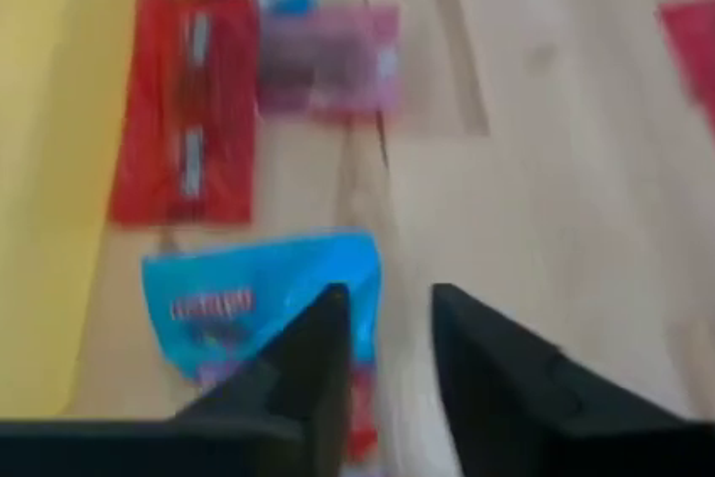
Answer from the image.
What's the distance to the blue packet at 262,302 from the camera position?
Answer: It's roughly 14.5 cm from the lens.
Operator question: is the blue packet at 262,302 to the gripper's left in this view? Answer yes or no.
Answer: yes
